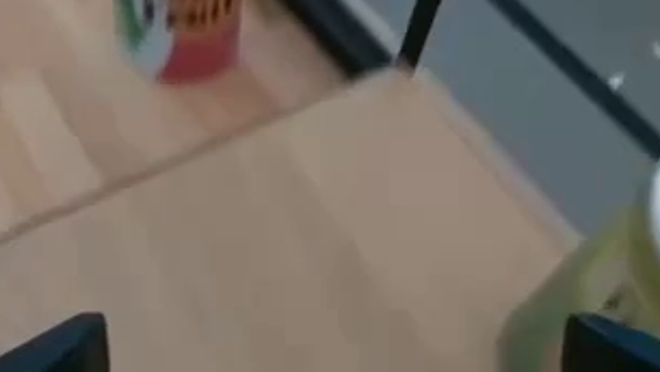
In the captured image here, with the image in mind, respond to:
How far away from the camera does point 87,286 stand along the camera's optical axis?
0.784ft

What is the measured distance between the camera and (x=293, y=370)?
0.236 meters

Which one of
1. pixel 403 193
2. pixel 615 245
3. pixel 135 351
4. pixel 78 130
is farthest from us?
pixel 78 130

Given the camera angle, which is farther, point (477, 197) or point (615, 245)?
point (477, 197)

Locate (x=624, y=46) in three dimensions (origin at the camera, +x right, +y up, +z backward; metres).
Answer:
(0.706, 0.335, -1.757)

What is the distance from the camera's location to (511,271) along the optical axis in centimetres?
27.2

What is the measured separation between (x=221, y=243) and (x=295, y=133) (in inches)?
2.37

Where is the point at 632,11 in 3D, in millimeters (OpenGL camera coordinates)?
(757, 436, -1835)

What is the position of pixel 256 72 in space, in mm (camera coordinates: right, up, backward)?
(-39, 59, -365)

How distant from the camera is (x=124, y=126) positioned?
13.10 inches

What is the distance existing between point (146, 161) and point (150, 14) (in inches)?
2.63

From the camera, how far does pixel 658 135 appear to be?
1.615m

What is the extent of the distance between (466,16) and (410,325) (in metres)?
1.561

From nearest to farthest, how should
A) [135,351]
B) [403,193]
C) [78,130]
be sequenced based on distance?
[135,351] → [403,193] → [78,130]

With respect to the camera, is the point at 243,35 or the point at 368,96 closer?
the point at 368,96

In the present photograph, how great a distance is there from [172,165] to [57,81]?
108 mm

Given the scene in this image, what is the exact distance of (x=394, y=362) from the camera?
24.3 centimetres

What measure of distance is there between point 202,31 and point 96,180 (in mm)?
85

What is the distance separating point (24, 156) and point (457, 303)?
0.203m

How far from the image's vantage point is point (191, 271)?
0.249 meters

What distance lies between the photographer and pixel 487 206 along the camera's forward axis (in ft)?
0.939

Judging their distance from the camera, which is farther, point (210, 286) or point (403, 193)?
point (403, 193)

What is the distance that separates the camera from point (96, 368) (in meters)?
0.095
